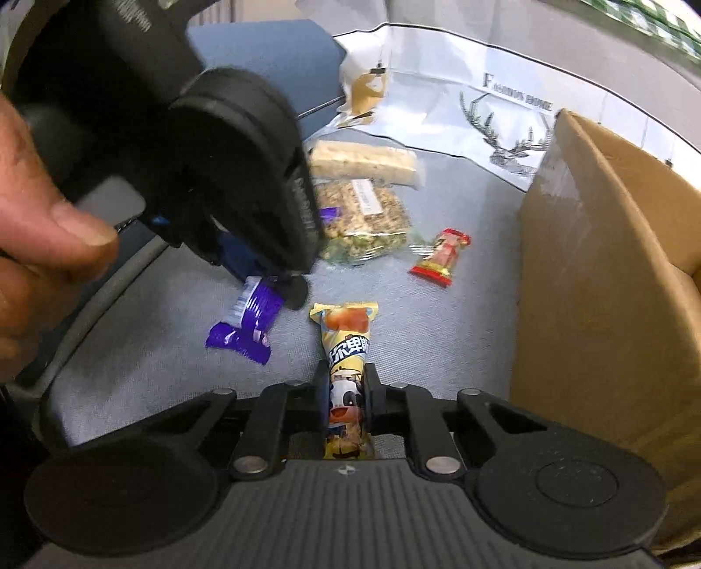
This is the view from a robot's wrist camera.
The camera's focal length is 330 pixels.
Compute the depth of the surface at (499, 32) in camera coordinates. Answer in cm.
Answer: Around 36.8 cm
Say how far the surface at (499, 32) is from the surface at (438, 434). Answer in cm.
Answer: Around 60.2 cm
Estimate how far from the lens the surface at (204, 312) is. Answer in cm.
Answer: Around 20.3 cm
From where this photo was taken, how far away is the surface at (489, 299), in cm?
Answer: Around 23.0 cm
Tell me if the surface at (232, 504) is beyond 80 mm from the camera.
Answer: No
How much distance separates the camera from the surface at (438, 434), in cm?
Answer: Around 6.8 cm
